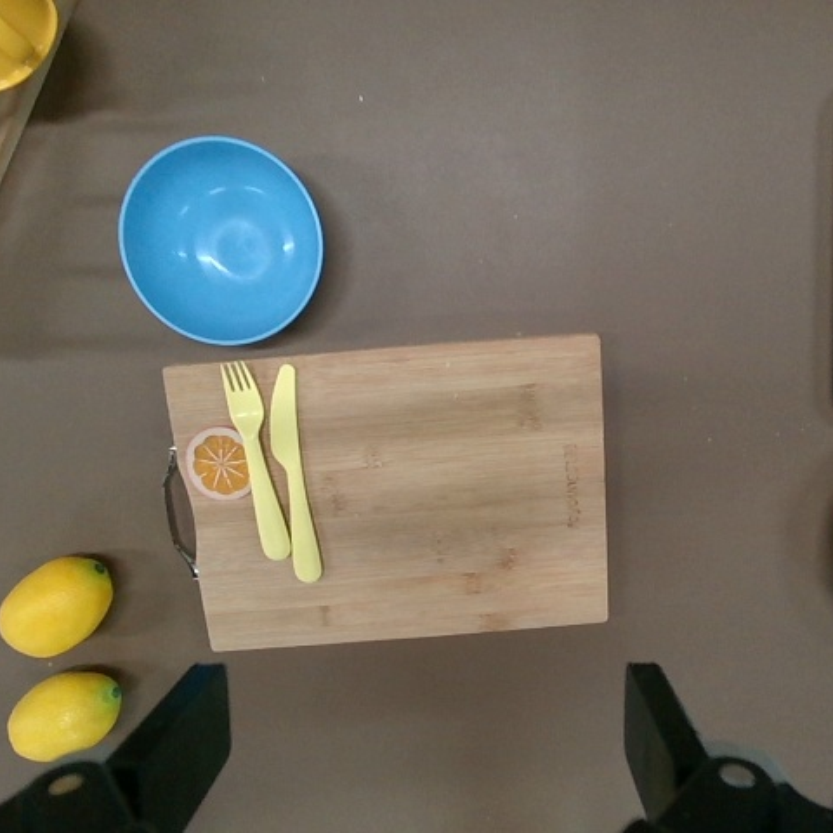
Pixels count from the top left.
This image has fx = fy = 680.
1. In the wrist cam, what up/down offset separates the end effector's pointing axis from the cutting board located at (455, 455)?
0.7 centimetres up
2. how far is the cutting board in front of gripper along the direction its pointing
about 35.7 centimetres
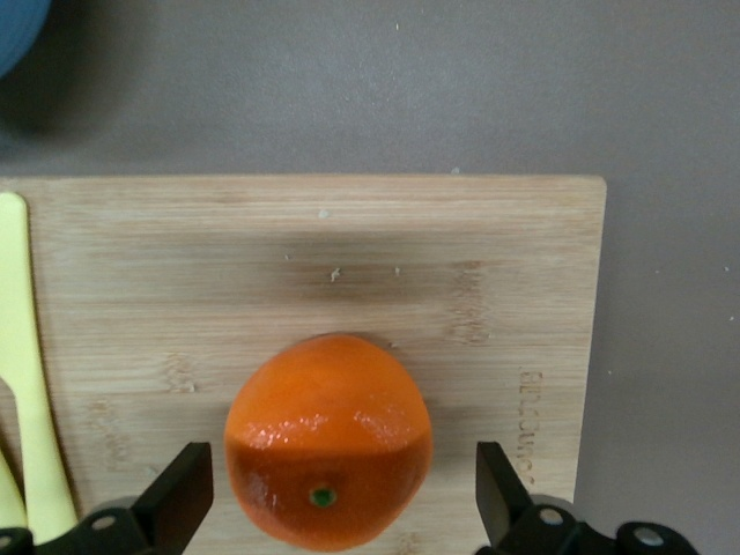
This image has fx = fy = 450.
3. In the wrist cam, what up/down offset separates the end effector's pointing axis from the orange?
1.6 centimetres up
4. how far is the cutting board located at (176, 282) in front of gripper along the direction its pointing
about 2.2 centimetres
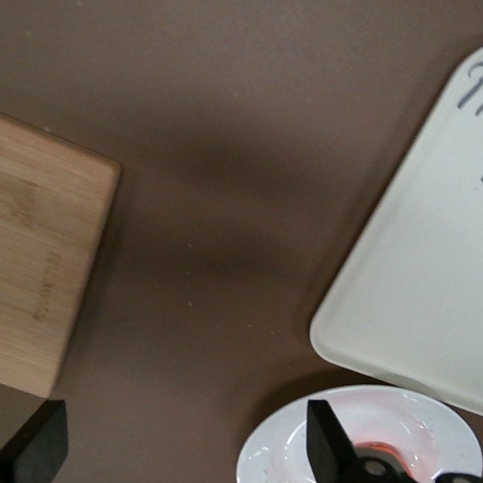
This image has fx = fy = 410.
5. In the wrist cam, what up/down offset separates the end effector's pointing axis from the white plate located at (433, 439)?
13.1 centimetres down
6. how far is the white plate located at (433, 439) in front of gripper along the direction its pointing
about 20.6 centimetres
